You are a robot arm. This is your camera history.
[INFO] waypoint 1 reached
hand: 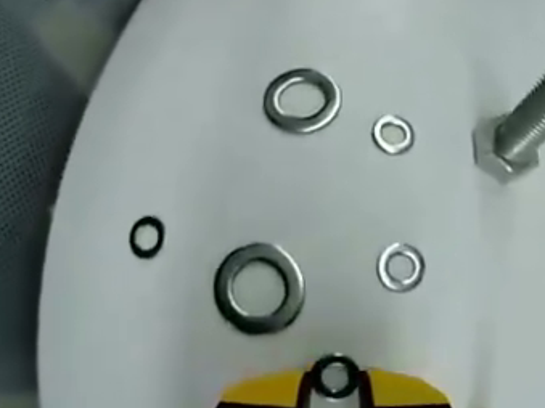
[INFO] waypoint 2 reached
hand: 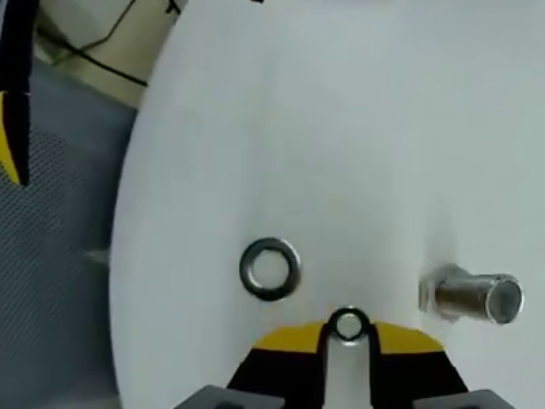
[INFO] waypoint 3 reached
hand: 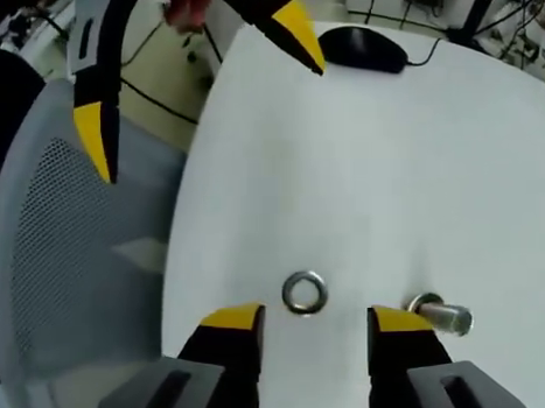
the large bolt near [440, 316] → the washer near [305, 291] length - 0.103 m
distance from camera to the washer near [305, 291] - 0.184 m
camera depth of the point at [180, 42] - 1.408 m
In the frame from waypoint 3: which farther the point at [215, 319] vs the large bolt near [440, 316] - the large bolt near [440, 316]
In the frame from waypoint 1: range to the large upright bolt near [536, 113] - 0.092 m
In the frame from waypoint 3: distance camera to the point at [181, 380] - 0.056 m
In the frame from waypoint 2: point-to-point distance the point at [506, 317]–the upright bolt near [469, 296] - 0.018 m
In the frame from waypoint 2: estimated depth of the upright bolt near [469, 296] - 0.083 m
